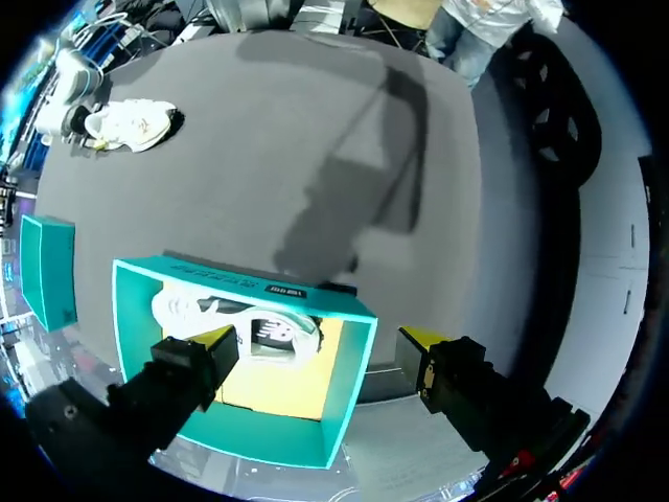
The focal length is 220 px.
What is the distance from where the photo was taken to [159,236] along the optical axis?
0.341m

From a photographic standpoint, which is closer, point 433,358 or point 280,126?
point 433,358

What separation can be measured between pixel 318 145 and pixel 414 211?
0.699ft

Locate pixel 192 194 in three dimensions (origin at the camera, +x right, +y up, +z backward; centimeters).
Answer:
(-24.9, 10.4, -34.7)

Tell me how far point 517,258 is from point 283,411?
2.195 ft

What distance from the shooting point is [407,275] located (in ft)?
1.265

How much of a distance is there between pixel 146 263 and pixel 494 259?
2.218ft

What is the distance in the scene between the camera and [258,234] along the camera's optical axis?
1.181ft

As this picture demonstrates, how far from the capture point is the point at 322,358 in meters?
0.371

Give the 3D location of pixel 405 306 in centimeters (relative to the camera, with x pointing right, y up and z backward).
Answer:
(14.5, -10.6, -38.6)

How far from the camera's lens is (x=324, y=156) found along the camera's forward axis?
36.8 cm

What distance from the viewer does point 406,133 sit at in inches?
15.02

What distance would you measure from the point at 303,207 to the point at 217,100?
31.0 cm

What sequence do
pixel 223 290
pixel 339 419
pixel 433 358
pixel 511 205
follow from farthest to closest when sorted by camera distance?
pixel 511 205
pixel 339 419
pixel 223 290
pixel 433 358

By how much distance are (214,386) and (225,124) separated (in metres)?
0.437

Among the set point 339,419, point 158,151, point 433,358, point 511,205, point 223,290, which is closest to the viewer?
point 433,358

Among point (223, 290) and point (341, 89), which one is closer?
point (223, 290)

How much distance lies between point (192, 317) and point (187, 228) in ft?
0.552

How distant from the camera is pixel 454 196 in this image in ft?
1.293

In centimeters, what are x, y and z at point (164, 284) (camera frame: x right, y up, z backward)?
(-31.6, -6.8, -34.2)

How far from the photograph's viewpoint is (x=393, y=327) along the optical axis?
1.264 feet

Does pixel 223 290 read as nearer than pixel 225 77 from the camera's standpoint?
Yes

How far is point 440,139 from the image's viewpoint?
38.9cm
